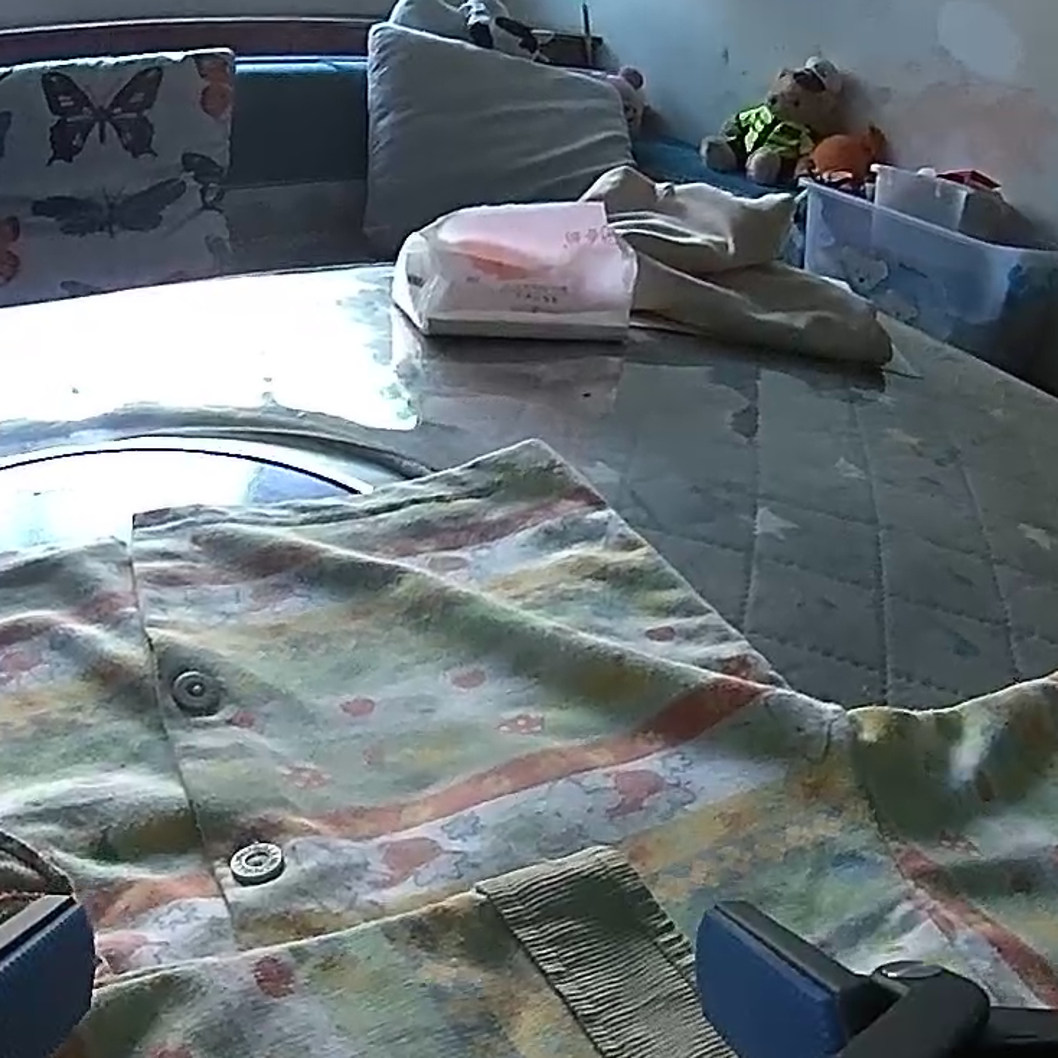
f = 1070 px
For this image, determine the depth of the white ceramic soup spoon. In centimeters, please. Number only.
No white ceramic soup spoon in this image
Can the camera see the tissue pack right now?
Yes
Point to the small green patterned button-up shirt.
<363, 780>
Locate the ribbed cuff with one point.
<608, 982>
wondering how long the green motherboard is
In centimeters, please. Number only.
Green motherboard not visible
